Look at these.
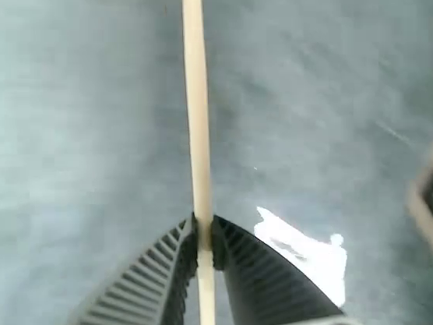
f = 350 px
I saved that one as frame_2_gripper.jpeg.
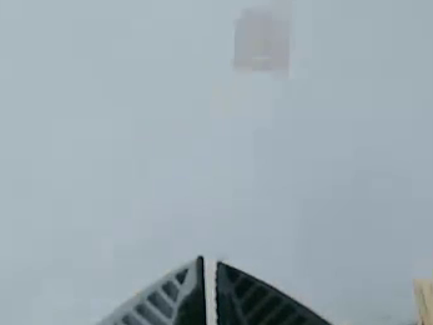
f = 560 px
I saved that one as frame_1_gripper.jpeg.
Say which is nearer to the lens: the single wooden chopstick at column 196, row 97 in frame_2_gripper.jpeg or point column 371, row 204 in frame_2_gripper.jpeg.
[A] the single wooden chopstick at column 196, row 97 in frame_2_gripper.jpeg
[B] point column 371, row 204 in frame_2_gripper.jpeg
A
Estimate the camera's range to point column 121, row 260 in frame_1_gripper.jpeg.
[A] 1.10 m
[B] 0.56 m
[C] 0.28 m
B
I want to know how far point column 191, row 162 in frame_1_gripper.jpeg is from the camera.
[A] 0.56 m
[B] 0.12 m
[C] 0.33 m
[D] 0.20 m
A
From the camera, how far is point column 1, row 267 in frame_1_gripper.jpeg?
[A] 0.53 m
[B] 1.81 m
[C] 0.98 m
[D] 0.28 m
A
